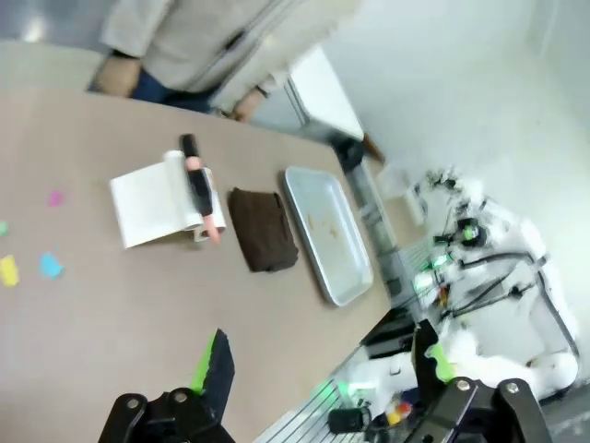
the spot at pixel (258, 71) depth (from camera) ... 71.8 centimeters
the spot at pixel (302, 296) ↔ the spot at pixel (256, 336) distance ... 18.2 centimeters
depth at the spot at pixel (153, 203) ... 42.5 centimeters
